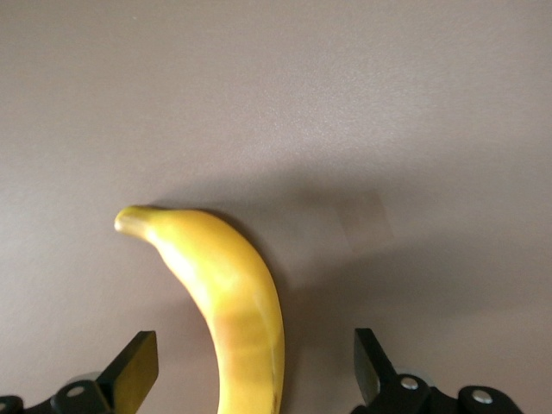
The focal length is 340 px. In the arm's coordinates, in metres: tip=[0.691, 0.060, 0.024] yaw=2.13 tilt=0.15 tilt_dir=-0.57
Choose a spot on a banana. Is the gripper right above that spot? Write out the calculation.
Banana: pixel (233, 302)
Where the gripper would land: (257, 337)
Error right in the picture ≈ -0.012 m
Error up in the picture ≈ 0.019 m
Picture right, in the arm's axes = (cos(yaw), sin(yaw)) = (cos(2.13), sin(2.13)) = (-0.531, 0.848)
Picture up, in the arm's axes = (-sin(yaw), cos(yaw)) = (-0.848, -0.531)
Move = error right × picture right + error up × picture up = -0.012 × (-0.531, 0.848) + 0.019 × (-0.848, -0.531) = (-0.010, -0.020) m
New position = tip + move = (0.691, 0.060) + (-0.010, -0.020) = (0.681, 0.040) m
Length of the move = √((-0.010)² + (-0.020)²) = 0.022 m
Lined up (within 0.02 m)? 0.022 ≥ 0.02, so no
